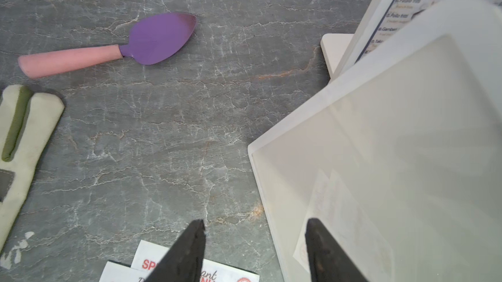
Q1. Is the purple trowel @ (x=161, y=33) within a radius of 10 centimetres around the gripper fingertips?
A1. no

